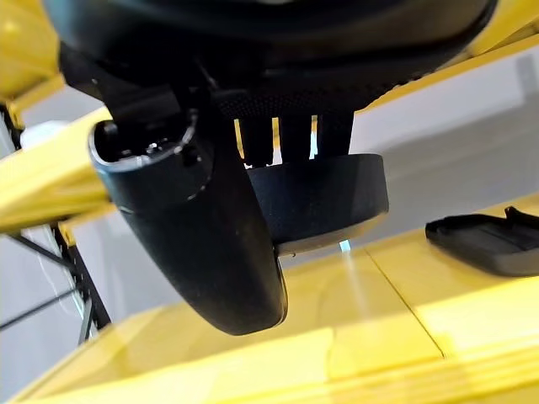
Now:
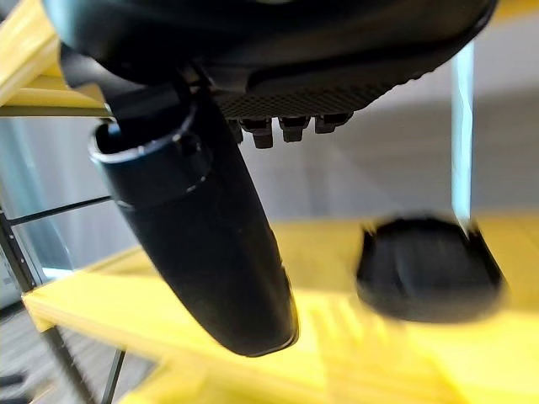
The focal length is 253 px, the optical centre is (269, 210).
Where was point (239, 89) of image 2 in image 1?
on the gripper
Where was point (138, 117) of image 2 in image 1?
on the gripper
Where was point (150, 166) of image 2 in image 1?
on the gripper
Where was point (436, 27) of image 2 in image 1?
on the gripper
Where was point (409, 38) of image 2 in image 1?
on the gripper
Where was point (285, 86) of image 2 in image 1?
on the gripper
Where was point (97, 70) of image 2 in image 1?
on the gripper
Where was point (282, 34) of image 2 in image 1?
on the gripper
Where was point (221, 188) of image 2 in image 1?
on the gripper
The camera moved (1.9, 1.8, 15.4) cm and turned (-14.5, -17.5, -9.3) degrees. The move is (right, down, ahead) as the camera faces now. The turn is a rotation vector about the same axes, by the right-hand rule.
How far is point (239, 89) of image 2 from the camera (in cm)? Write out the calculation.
In image 1: it moves with the camera, so can't triangulate
Estimated depth ≈ 5.6 cm
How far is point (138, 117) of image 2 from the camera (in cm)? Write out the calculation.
In image 1: it moves with the camera, so can't triangulate
Estimated depth ≈ 5.0 cm
